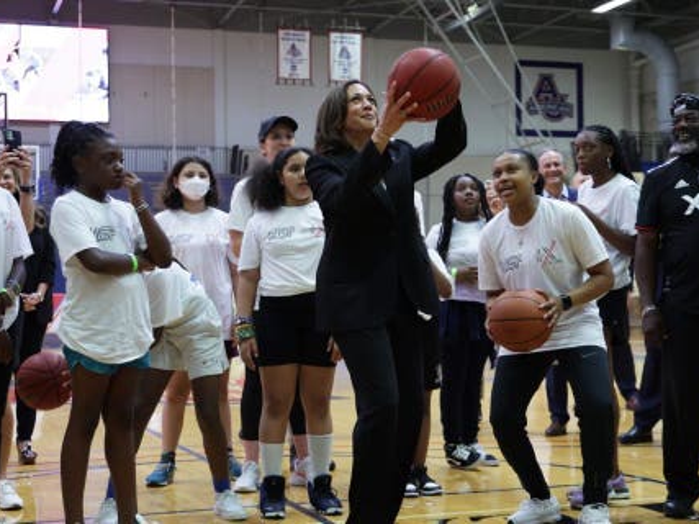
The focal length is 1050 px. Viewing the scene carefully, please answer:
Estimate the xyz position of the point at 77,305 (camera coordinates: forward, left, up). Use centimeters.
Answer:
(433, 110, -18)

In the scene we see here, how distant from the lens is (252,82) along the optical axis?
27039 millimetres

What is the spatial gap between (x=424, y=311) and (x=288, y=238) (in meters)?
1.76

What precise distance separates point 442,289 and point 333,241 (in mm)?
1346

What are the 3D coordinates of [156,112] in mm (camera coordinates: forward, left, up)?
(26431, 4814, 3739)

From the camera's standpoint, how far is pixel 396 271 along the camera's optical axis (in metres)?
3.72

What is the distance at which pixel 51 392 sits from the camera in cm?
468

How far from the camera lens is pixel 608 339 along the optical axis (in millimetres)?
6226

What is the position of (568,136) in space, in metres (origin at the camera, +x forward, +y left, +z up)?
(29.02, -6.12, 3.50)

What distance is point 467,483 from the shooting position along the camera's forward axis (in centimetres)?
594

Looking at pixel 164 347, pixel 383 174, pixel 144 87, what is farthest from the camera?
pixel 144 87

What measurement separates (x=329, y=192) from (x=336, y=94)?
528 millimetres

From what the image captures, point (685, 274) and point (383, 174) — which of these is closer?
point (383, 174)

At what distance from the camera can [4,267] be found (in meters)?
4.62

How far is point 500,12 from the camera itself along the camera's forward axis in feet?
91.1

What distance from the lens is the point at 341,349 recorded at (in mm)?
3713

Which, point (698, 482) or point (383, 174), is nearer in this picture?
point (383, 174)

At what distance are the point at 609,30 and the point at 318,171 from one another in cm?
2650

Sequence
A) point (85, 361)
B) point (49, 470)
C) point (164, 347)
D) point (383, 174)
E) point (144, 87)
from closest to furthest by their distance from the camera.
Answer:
1. point (383, 174)
2. point (85, 361)
3. point (164, 347)
4. point (49, 470)
5. point (144, 87)

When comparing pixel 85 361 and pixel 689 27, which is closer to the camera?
pixel 85 361

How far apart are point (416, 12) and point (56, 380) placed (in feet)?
76.5

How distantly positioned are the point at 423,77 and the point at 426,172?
1.76 ft

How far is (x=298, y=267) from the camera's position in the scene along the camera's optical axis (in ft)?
17.4
